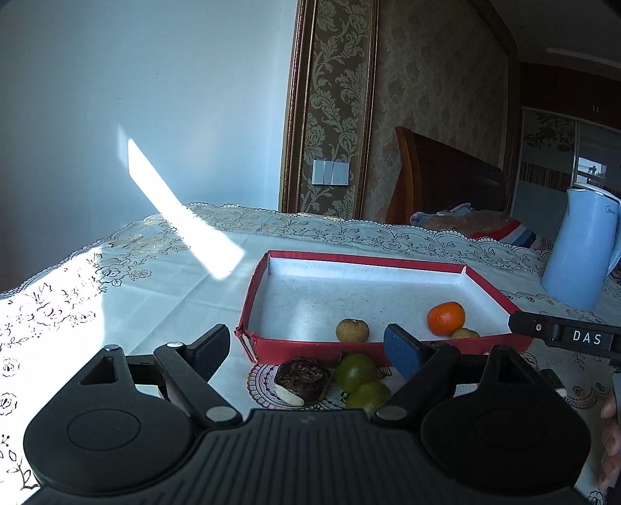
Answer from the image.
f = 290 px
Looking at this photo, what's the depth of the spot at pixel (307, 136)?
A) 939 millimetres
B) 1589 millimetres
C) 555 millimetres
A
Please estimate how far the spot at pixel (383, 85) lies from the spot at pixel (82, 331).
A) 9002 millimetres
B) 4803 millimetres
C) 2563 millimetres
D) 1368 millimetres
D
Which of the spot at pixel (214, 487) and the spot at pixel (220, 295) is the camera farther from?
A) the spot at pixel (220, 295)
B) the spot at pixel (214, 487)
A
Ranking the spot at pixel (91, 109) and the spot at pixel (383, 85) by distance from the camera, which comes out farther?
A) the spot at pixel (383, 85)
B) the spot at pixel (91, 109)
A
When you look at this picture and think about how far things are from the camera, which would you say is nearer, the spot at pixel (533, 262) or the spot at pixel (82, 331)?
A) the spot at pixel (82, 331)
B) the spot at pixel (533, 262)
A
